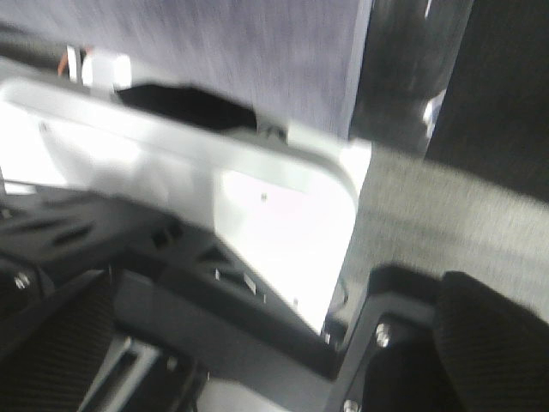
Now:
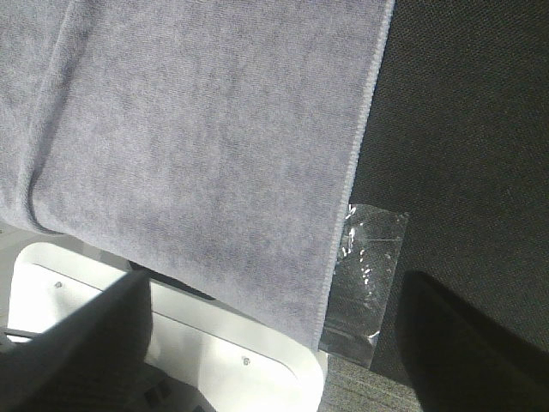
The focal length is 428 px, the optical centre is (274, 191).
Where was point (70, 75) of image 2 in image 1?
out of view
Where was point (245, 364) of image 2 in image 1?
[264, 198]
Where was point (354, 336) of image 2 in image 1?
[403, 112]
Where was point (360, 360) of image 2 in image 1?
[412, 145]
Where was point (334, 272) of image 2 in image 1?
[374, 6]
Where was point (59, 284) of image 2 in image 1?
[44, 125]
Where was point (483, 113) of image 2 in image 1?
out of view
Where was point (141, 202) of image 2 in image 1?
out of view
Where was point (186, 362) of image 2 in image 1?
[198, 202]
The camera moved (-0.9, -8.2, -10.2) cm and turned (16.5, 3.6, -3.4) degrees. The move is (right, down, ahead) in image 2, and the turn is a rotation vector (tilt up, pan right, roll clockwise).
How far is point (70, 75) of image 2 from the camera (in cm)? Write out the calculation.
Match in image 1: out of view, so can't triangulate
Estimated depth ≈ 33.5 cm
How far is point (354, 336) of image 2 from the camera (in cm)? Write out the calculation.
Match in image 1: (403, 112)
Lens distortion: small
Corrected for the turn = (403, 112) rotated by (-16.5, -3.6, 3.4) degrees = (374, 243)
Shift in y = 243 − 336 = -93 px
Pixels from centre = 243 − 191 = 52 px
Depth = (focal length × move down − pixels from centre × move ahead) ÷ shift = (428 × (-8.2) − 52 × (-10.2)) ÷ (-93) = (-3509.6 − (-530.4)) ÷ (-93) = -2979.2 ÷ (-93) = 32.0 cm
